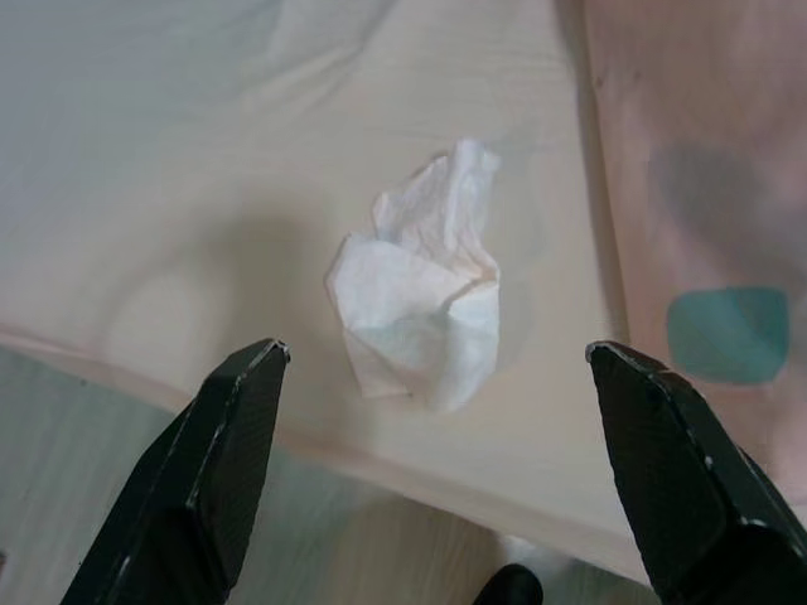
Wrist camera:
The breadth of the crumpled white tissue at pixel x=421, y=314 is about 9.1 cm.
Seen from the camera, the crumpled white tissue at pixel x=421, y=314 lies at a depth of 26.3 cm.
